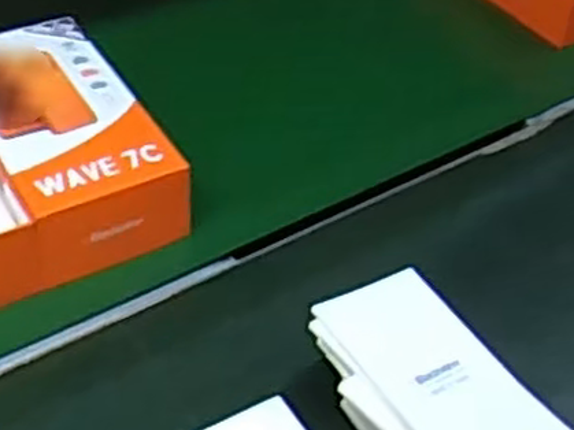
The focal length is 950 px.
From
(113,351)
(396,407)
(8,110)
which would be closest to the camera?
(396,407)

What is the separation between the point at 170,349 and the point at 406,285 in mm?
131

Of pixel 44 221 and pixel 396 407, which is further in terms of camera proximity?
pixel 44 221

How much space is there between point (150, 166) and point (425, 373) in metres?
0.199

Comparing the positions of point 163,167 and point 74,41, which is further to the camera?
point 74,41

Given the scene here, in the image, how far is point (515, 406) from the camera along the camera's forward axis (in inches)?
17.30

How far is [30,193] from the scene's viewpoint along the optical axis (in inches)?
20.16

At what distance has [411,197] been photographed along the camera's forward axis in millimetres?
601

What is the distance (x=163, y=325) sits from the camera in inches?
20.39

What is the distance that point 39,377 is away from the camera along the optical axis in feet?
1.630

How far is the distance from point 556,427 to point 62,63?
36.5cm

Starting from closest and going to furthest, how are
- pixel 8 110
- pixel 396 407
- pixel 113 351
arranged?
pixel 396 407
pixel 113 351
pixel 8 110

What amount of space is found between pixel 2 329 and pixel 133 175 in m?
0.113

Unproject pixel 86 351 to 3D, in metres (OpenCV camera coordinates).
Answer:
(-0.105, 0.071, 0.508)

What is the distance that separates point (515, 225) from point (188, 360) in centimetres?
22.7

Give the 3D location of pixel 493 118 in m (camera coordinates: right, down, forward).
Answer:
(0.162, -0.076, 0.735)

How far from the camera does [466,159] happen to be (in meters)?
0.635

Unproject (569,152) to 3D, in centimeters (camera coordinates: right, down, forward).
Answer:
(19.3, -4.3, 64.0)

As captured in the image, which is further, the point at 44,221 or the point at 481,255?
the point at 481,255

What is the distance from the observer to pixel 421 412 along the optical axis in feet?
1.393

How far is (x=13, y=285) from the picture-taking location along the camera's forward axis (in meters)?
0.526

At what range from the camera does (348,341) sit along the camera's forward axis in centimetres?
44.6

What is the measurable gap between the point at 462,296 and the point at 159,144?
0.199 metres
